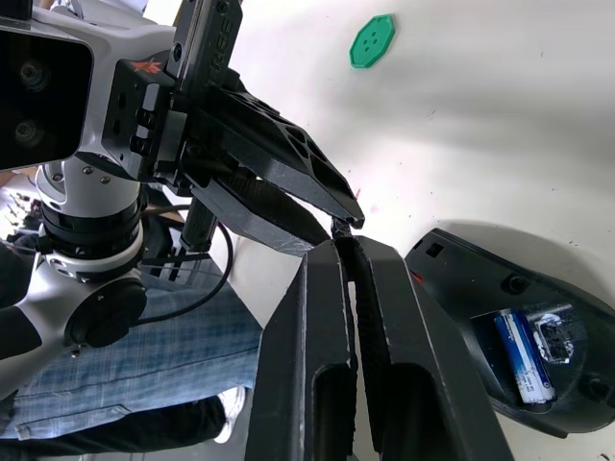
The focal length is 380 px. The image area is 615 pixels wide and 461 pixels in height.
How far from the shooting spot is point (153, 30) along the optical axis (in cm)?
16.0

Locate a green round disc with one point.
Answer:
(372, 41)

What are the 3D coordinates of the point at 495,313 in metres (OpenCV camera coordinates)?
(0.080, 0.035, 0.155)

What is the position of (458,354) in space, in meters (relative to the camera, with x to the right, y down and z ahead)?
(0.025, 0.020, 0.061)

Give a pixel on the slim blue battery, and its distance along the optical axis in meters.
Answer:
(524, 354), 0.145 meters

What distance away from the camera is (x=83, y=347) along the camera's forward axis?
33.0 cm

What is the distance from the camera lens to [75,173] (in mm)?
224

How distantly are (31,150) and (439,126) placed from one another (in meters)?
0.21

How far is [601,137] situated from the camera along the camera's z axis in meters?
0.16

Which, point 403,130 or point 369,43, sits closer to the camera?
point 403,130

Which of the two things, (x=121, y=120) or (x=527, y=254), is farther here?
(x=527, y=254)

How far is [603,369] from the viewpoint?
0.13 metres

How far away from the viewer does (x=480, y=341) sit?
15.6cm

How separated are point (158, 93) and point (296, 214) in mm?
60

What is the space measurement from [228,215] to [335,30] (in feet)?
0.94

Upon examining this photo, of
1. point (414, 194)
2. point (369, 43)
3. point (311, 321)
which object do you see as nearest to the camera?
point (311, 321)

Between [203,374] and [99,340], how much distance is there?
35.8 centimetres

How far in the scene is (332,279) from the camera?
2.88 inches

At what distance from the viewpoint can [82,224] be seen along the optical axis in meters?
0.25
